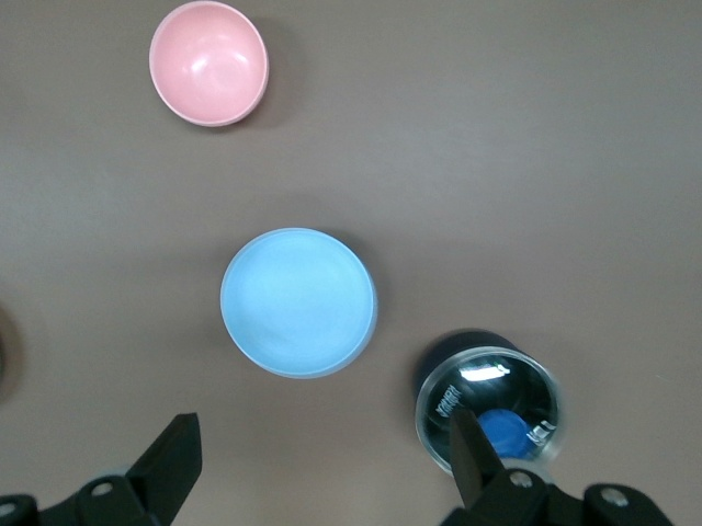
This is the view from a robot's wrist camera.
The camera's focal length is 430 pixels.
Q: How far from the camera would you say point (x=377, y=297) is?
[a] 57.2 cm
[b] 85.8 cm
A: a
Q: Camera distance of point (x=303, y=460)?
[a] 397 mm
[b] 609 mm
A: b
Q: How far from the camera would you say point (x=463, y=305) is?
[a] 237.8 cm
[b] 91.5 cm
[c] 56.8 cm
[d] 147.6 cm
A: c
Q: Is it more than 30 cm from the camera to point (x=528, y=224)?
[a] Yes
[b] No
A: a
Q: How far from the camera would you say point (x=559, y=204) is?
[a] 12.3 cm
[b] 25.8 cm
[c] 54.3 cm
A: c
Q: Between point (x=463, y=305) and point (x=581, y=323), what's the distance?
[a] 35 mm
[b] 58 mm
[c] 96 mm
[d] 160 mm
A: d
